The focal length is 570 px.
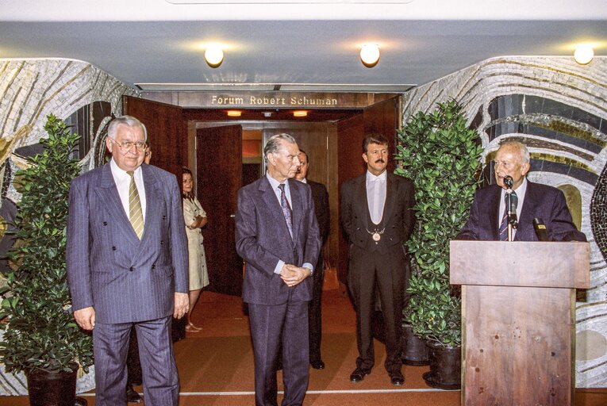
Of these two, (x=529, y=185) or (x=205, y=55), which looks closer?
(x=529, y=185)

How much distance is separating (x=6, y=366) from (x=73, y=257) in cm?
166

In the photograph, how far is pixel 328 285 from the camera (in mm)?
9227

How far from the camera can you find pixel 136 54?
4.80 m

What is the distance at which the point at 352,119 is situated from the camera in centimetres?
900

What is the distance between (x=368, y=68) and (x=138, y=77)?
2.36 meters

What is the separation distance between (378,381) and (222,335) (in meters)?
2.27

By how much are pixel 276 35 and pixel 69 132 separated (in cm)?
173

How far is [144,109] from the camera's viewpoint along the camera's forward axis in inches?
226

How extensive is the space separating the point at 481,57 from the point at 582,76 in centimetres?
85

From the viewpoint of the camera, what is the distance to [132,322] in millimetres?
3062

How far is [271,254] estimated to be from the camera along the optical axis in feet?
11.7

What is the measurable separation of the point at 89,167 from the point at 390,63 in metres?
2.89

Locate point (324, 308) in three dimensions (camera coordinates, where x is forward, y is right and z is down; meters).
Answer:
(7.88, 0.30, 1.47)

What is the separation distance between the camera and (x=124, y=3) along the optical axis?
12.2ft

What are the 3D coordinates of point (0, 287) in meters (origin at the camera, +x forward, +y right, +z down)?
(4.63, -2.47, 0.69)

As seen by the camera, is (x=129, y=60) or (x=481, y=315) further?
(x=129, y=60)

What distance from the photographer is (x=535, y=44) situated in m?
4.48

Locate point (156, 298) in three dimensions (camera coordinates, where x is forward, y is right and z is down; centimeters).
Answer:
(311, -80, 52)

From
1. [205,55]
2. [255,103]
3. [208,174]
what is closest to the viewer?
[205,55]

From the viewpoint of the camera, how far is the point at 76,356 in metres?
4.15

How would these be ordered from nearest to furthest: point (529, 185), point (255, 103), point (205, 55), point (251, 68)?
1. point (529, 185)
2. point (205, 55)
3. point (251, 68)
4. point (255, 103)
